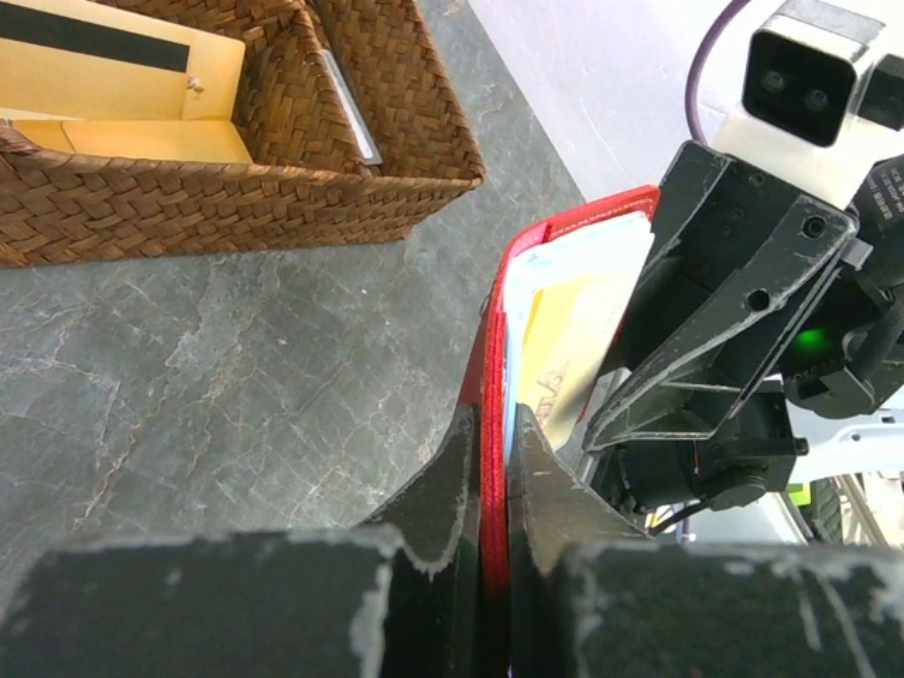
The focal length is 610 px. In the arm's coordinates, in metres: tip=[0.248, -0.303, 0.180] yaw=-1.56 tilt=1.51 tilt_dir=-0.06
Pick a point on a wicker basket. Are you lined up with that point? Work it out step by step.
Wicker basket: pixel (7, 204)
Where the gripper would land if it went straight down: (186, 547)
Error right in the image: about -0.104 m
Error up in the image: about 0.077 m
Image right, in the arm's axes = (cos(yaw), sin(yaw)) = (cos(-1.56), sin(-1.56)) = (0.011, -1.000)
Image up, in the arm's axes = (-sin(yaw), cos(yaw)) = (1.000, 0.011)
Move = error right * image right + error up * image up = -0.104 * (0.011, -1.000) + 0.077 * (1.000, 0.011) = (0.076, 0.105) m
New position = tip + move = (0.248, -0.303) + (0.076, 0.105) = (0.324, -0.198) m
Distance to move = sqrt(0.076^2 + 0.105^2) = 0.130 m
Lined up (within 0.02 m)? 0.130 >= 0.02, so no
